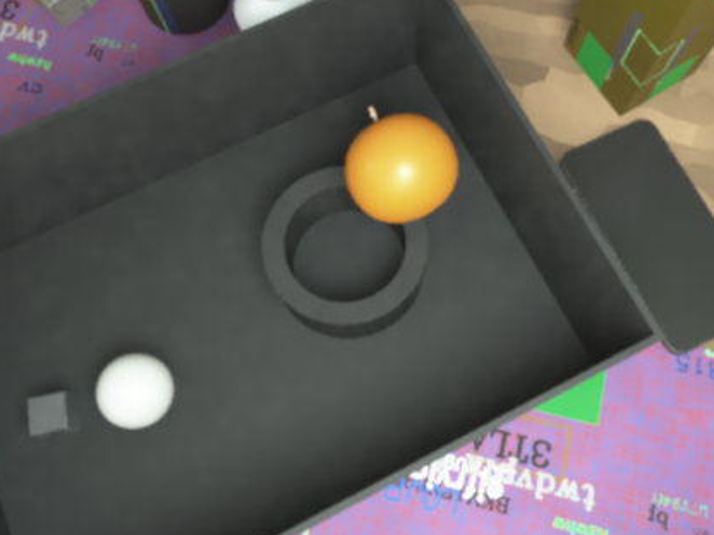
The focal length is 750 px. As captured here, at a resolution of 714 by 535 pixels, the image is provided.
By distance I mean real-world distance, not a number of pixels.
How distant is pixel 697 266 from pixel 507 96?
19.2 cm

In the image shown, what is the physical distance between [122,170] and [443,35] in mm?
227

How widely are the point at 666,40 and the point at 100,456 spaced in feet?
1.421

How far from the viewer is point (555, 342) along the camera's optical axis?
0.490m

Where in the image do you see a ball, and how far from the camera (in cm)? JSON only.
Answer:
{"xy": [134, 390], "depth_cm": 45.0}

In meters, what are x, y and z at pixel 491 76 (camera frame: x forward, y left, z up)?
(0.417, -0.076, 0.108)

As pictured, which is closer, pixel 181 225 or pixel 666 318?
pixel 666 318

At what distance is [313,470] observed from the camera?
476 millimetres

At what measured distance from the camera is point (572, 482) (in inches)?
18.54

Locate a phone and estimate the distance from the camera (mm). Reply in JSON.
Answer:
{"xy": [663, 235], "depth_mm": 500}

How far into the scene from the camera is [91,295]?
1.684 feet

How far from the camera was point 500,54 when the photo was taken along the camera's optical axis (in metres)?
0.552

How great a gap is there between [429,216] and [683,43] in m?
0.196

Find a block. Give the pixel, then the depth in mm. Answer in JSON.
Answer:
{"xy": [54, 414], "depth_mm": 470}

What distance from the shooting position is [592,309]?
1.438 feet

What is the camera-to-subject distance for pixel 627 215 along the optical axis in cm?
50.5

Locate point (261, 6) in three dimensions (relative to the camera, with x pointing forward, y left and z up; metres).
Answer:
(0.455, 0.058, 0.160)

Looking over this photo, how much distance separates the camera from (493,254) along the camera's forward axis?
507mm
